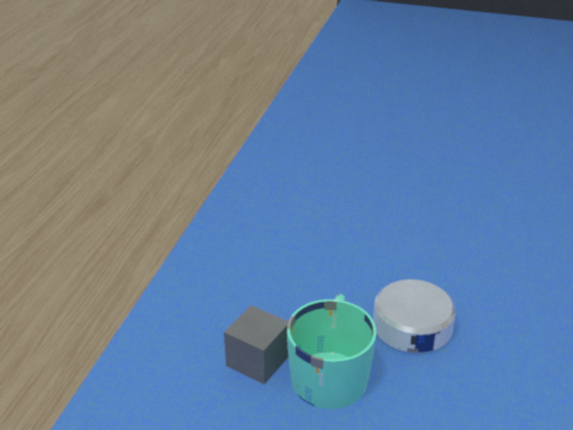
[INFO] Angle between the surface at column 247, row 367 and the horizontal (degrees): 90
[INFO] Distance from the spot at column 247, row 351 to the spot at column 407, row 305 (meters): 0.179
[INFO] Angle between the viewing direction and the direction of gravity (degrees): 55
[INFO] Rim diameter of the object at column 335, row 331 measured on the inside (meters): 0.080
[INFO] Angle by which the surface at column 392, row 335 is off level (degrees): 90
